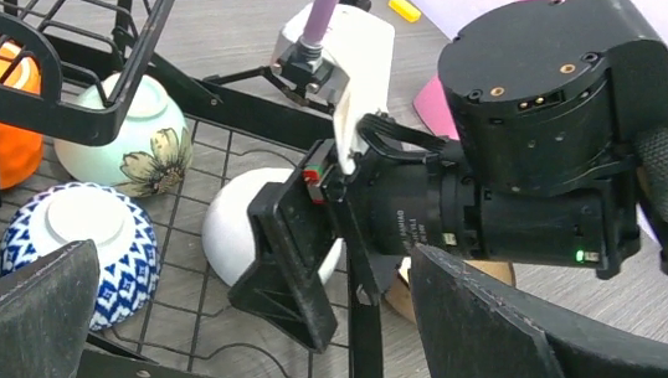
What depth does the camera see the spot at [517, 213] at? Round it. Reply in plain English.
Close to 25 cm.
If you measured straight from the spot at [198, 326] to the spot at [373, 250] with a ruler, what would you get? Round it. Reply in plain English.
About 18 cm apart.
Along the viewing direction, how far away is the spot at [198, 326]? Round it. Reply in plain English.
The camera is 40 cm from the spot at [198, 326].
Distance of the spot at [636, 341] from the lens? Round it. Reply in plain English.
I'd say 9 cm.
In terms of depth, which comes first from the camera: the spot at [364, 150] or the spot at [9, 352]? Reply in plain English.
The spot at [9, 352] is nearer the lens.
